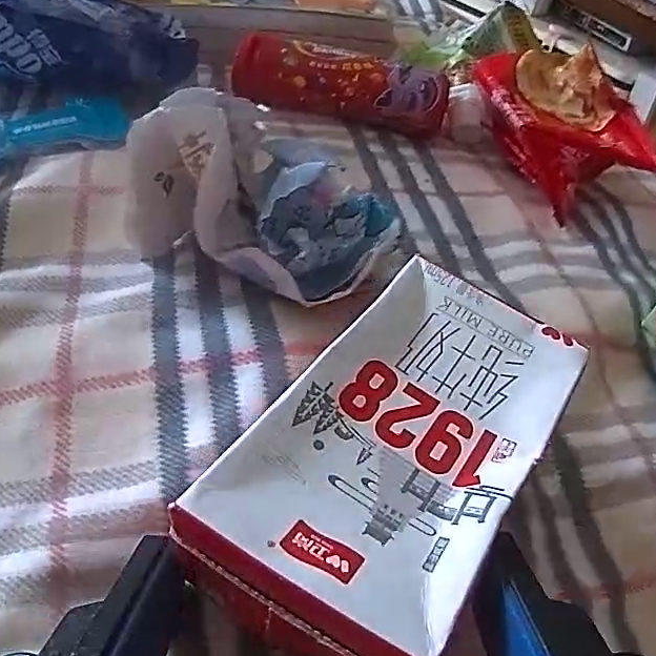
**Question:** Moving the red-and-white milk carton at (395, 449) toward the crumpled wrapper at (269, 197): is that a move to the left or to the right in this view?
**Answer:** Left.

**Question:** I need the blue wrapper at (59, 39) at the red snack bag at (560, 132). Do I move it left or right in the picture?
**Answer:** Right.

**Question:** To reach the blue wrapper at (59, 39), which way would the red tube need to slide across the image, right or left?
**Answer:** Left.

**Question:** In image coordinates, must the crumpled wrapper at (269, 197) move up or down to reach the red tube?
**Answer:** Up.

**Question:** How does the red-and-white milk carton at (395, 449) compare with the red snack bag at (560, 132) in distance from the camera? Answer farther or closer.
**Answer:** Closer.

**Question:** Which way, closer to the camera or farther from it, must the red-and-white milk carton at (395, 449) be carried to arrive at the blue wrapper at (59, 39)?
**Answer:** Farther.

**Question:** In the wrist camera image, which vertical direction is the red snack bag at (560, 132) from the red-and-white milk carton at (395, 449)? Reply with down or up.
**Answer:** Up.

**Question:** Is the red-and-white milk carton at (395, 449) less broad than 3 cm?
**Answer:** No.

